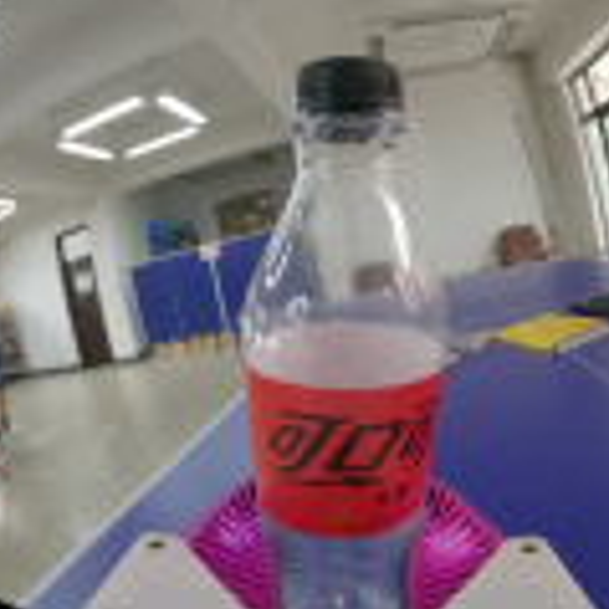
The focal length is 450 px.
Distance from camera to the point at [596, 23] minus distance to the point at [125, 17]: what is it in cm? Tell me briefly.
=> Estimated 45 cm.
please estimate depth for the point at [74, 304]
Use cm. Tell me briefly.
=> Roughly 814 cm from the viewpoint.
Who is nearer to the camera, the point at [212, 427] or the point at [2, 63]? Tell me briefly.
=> The point at [212, 427] is closer.
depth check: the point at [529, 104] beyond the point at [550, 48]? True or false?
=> true
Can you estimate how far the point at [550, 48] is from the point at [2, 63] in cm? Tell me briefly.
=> Roughly 670 cm.
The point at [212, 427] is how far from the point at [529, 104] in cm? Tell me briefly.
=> ~702 cm
